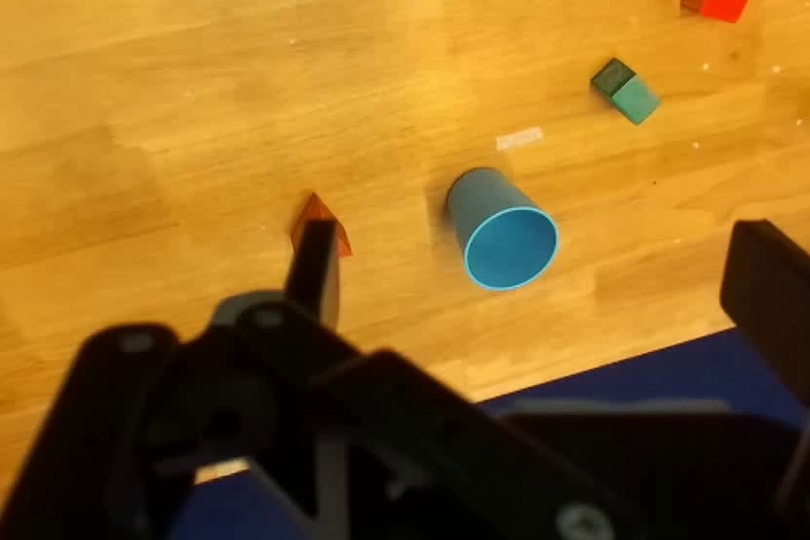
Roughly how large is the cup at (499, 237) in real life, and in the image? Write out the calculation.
True size ≈ 10.4 cm
Endpoints: (449, 192), (539, 274)
Apparent size = √((539 - 449)² + (274 - 192)²) = 122 px
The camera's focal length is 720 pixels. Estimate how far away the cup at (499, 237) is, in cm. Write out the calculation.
Depth = focal length × true size / apparent size = 720 × 10.4 / 122 = 61.4 cm
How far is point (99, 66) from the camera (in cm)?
52.5
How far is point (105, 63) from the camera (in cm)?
52.5
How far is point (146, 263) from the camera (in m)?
0.611
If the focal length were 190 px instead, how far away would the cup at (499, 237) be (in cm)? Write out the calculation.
Depth = focal length × true size / apparent size = 190 × 10.4 / 122 = 16.2 cm
